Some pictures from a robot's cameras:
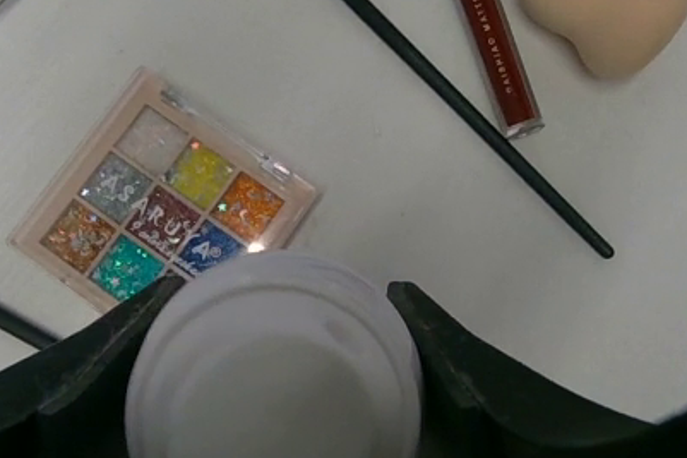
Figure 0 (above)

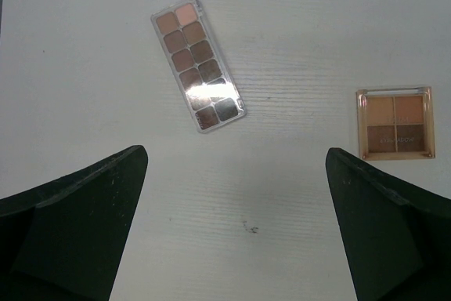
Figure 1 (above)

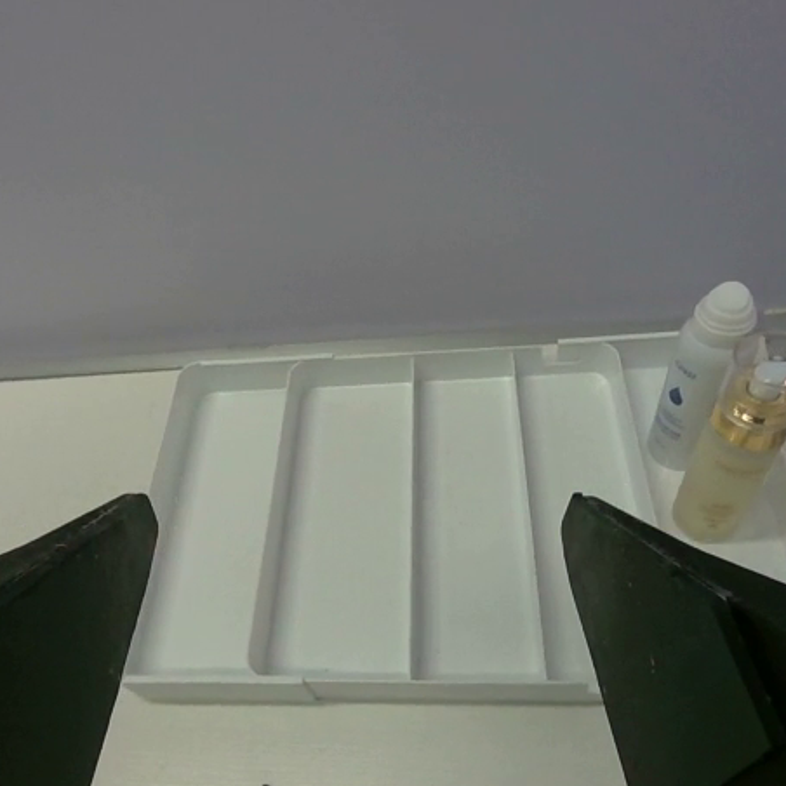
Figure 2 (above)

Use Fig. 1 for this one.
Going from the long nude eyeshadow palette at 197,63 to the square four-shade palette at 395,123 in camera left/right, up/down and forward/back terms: 18.8 centimeters to the right, 5.9 centimeters down and 1.9 centimeters back.
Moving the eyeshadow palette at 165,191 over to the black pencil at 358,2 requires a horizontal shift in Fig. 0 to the right.
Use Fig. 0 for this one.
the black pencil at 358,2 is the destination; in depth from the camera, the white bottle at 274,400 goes farther
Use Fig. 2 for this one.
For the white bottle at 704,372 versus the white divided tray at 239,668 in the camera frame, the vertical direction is up.
